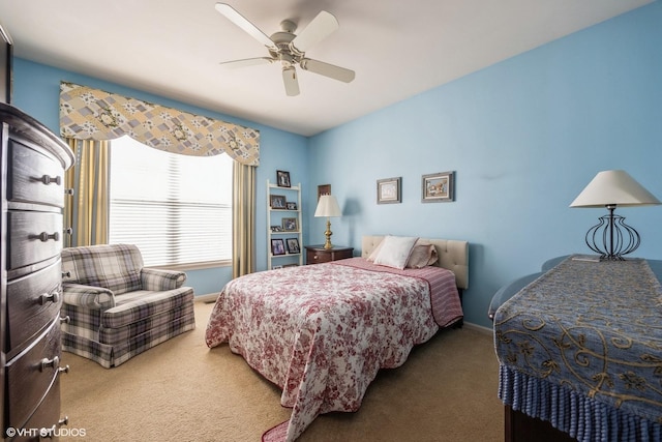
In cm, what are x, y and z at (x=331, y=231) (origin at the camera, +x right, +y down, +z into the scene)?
(1, 17, 454)

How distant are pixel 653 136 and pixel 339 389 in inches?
111

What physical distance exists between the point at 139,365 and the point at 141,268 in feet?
3.72

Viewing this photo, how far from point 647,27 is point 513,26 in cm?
88

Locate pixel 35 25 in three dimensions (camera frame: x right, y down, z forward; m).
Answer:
(-2.35, -1.56, 2.15)

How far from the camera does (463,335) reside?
2729 millimetres

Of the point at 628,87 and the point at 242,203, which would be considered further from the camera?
the point at 242,203

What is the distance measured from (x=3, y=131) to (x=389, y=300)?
1985mm

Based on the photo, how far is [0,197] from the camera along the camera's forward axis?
68 cm

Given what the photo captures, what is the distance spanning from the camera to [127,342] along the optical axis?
2195 millimetres

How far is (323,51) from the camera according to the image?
2490mm

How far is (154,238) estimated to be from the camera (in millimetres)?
3443

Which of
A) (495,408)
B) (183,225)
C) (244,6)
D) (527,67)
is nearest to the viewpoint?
(495,408)

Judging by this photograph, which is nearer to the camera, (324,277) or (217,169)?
(324,277)

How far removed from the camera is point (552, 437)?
2.24 feet

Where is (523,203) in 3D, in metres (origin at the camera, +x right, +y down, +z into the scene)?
(1.83, -0.17, 2.56)

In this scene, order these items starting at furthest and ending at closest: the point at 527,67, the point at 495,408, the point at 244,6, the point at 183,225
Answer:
the point at 183,225
the point at 527,67
the point at 244,6
the point at 495,408

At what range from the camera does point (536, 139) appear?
249 cm

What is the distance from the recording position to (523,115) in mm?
2561

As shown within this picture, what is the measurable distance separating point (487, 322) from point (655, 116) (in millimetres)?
2110

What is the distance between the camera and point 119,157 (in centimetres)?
317

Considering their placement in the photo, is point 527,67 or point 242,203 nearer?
point 527,67

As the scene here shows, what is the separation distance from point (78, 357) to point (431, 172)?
385 centimetres
